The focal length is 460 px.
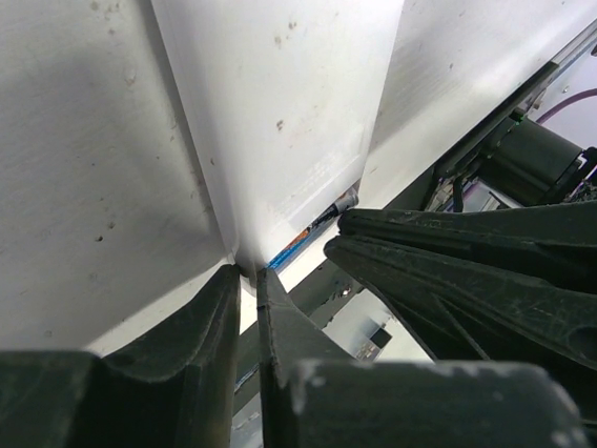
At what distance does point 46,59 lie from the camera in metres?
0.07

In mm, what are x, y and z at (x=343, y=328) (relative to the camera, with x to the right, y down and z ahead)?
(44, 106, 466)

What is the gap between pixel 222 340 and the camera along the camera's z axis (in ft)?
0.31

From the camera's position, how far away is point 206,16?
0.07 meters

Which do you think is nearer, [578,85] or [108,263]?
[108,263]

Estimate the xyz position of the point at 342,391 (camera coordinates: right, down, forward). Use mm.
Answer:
(3, 12, 32)

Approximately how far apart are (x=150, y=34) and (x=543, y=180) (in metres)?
0.35

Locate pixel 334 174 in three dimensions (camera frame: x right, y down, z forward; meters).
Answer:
(0.010, -0.014, 0.133)

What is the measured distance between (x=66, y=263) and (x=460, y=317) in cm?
10.8

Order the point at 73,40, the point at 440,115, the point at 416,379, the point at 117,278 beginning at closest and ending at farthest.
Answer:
the point at 416,379, the point at 73,40, the point at 117,278, the point at 440,115

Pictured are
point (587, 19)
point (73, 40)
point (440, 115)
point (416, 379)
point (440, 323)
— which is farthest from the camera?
point (587, 19)

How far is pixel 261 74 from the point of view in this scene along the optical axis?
0.268 ft

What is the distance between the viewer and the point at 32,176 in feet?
0.25

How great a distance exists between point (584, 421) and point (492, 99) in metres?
0.25

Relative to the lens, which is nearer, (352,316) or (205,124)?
(205,124)

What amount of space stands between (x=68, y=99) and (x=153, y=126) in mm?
21

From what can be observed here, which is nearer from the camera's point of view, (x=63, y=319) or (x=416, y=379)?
(x=416, y=379)

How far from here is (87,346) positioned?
0.12 m

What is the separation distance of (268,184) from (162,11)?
0.04 metres

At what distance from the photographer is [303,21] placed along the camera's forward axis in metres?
0.08

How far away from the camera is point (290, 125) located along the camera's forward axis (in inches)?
3.86

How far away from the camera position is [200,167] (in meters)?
0.11

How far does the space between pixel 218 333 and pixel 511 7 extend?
22.1 cm
